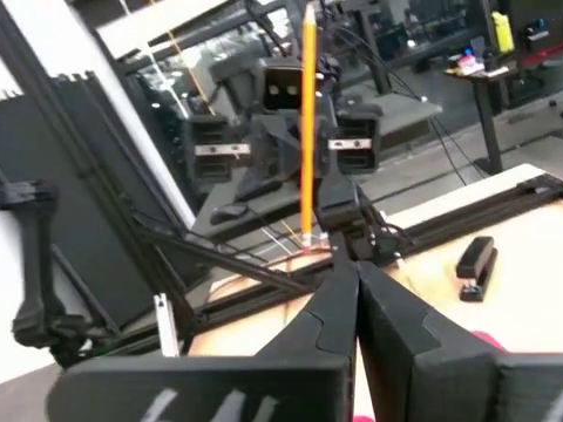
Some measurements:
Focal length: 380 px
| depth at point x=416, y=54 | 10.9ft |
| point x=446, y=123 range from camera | 11.4ft |
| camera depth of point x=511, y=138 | 9.7ft |
